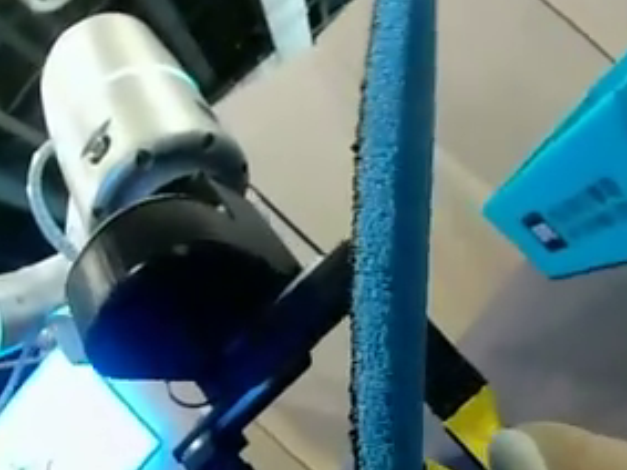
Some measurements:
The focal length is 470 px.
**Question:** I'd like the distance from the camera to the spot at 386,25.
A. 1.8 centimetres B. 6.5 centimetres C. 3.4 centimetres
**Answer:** B.

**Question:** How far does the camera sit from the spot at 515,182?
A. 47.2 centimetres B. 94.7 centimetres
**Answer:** A.

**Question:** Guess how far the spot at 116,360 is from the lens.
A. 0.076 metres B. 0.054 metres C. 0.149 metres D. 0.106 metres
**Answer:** C.

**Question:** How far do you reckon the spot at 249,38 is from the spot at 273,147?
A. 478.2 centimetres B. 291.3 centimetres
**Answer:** A.

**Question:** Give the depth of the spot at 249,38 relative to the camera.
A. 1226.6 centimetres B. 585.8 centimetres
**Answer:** B.

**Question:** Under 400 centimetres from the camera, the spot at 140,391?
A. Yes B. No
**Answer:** A.

